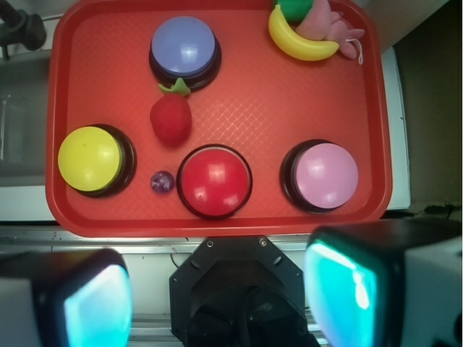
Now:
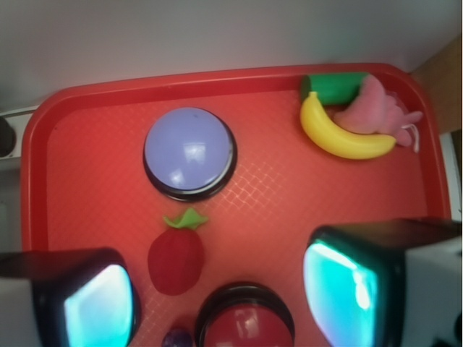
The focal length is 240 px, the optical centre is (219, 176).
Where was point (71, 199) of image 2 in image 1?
[89, 79]
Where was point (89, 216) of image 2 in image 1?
[102, 92]
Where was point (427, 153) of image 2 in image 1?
[368, 65]
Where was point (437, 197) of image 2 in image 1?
[374, 98]
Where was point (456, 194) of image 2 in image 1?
[395, 103]
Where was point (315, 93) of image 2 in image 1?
[279, 6]
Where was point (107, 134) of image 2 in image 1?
[120, 32]
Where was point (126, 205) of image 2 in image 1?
[131, 85]
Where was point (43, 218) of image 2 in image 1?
[65, 92]
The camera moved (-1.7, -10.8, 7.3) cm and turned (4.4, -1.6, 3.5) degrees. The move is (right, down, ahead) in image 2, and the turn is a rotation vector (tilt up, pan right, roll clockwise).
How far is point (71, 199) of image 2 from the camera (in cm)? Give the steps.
Match in image 1: (89, 79)
Lens distortion: too large to triangulate
Estimated depth: about 21.9 cm
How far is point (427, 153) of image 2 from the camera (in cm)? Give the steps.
Match in image 1: (368, 65)
Lens distortion: too large to triangulate
Estimated depth: about 22.0 cm
